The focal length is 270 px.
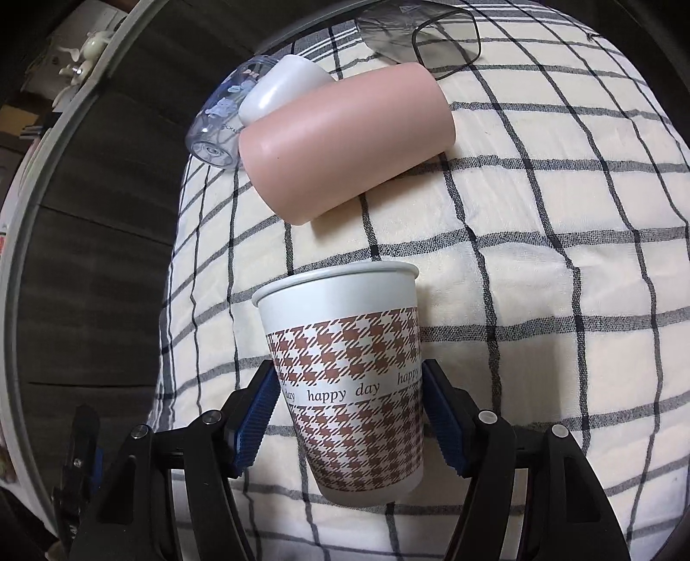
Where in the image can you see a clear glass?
(413, 34)

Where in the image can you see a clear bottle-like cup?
(215, 129)

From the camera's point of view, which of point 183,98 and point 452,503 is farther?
point 183,98

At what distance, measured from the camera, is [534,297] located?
10.9 centimetres

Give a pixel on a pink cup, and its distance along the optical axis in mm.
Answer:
(345,138), 110 mm

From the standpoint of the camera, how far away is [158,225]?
0.609 metres

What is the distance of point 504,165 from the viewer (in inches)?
4.88

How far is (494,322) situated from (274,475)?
178mm

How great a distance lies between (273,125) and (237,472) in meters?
0.147

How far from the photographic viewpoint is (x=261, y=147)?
11.2cm

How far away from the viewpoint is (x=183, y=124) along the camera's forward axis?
25.61 inches

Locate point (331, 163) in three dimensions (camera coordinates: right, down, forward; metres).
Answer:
(-0.009, -0.065, 0.117)

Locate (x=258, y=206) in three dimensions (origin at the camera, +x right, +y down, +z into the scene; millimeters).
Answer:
(-75, -75, 204)

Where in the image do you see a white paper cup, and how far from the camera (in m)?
(345,370), 0.082 m

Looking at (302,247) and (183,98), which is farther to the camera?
(183,98)

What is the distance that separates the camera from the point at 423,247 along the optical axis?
0.459 feet

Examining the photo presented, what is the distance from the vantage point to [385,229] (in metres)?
0.152

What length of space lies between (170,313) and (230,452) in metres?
0.250

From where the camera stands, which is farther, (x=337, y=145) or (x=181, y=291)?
(x=181, y=291)

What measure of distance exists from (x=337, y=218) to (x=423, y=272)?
0.068 meters

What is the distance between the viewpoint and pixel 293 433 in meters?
0.156

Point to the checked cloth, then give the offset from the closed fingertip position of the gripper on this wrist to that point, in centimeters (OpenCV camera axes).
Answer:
(538,268), offset (9.5, -5.1, -1.9)
